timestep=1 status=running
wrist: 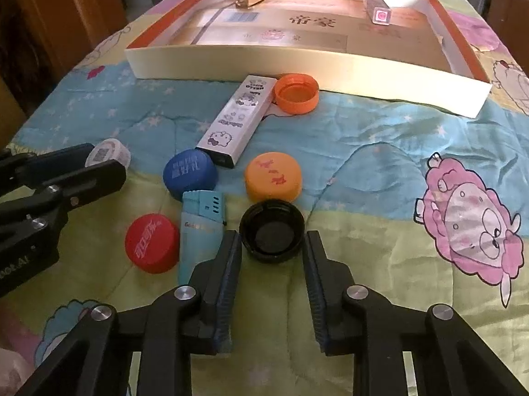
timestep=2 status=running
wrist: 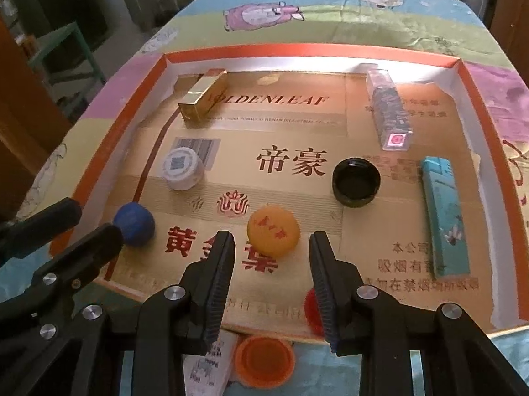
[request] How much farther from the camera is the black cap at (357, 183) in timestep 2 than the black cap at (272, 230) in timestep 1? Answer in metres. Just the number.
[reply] 0.040
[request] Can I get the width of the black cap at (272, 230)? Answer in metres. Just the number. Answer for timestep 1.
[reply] 0.029
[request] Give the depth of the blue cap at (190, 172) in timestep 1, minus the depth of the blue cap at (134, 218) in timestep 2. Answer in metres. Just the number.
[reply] -0.024
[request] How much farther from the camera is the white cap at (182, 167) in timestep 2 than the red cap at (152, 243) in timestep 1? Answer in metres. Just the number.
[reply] 0.064
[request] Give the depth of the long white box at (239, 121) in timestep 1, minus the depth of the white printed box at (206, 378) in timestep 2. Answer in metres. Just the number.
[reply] 0.058
